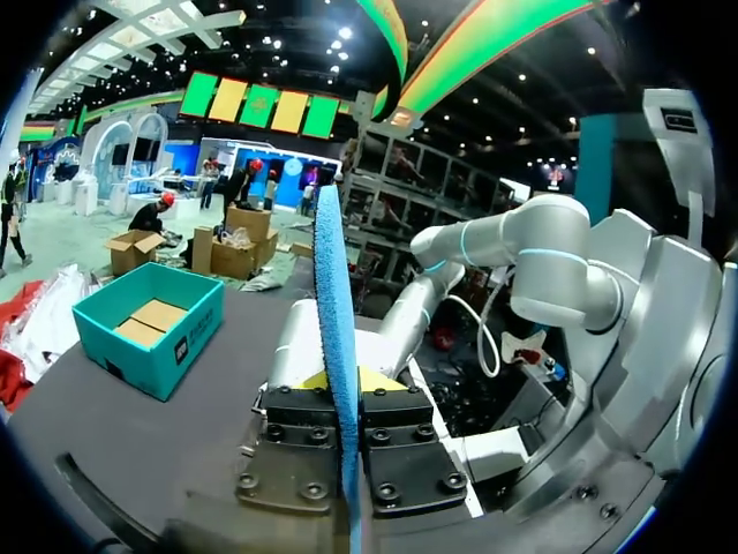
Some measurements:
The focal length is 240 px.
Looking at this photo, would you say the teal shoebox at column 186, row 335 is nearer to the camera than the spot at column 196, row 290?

Yes.

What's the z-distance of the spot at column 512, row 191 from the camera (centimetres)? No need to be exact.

218

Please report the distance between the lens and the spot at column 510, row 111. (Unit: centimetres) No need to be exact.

431

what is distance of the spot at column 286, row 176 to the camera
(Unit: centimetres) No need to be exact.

637

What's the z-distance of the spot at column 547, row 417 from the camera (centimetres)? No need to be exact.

71

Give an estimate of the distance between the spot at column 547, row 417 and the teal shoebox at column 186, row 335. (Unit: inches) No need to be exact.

53

